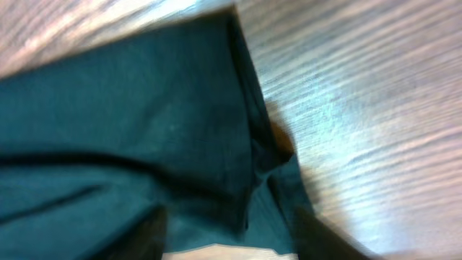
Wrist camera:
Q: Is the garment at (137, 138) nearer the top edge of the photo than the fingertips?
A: Yes.
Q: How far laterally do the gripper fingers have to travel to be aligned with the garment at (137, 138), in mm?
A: I'd say 63 millimeters to the left.
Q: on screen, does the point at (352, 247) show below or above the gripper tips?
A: The point at (352, 247) appears below the gripper tips in the image.
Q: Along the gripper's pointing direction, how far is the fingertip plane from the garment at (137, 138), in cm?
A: The garment at (137, 138) is 7.2 centimeters ahead.
